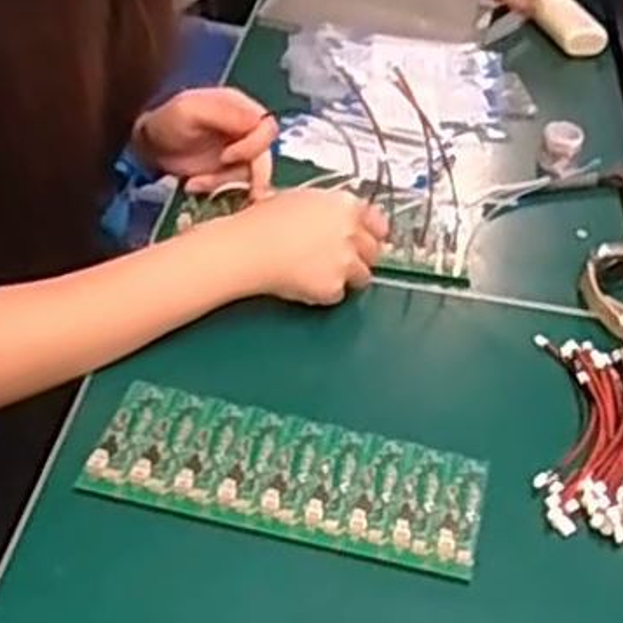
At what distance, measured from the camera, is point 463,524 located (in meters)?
0.539

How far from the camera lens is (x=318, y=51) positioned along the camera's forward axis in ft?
3.031

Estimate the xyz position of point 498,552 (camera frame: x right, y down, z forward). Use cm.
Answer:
(9.2, 11.9, 53.2)

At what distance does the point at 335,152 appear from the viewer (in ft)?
2.785

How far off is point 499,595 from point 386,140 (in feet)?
1.370

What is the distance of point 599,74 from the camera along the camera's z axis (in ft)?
3.288

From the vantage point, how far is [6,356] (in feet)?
1.916

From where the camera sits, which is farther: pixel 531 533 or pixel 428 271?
pixel 428 271

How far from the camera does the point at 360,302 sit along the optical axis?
2.251 feet

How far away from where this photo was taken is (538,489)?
1.851 feet

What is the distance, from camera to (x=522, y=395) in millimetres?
634

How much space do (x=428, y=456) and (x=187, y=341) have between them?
0.520 feet

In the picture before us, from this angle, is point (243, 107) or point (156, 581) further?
point (243, 107)

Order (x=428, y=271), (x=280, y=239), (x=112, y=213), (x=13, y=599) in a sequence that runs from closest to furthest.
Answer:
(x=13, y=599) → (x=280, y=239) → (x=428, y=271) → (x=112, y=213)

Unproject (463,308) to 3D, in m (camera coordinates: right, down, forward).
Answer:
(0.098, -0.002, 0.704)

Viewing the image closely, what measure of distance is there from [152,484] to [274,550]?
2.77 inches

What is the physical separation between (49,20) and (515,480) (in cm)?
35.3

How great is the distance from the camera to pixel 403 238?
729 millimetres

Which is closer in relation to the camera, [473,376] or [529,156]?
[473,376]

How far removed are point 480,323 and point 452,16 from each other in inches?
16.53

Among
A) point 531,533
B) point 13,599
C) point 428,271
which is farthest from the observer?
point 428,271

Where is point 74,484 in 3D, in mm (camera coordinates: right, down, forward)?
(-116, 85, 543)

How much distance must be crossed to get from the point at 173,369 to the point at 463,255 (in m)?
0.221
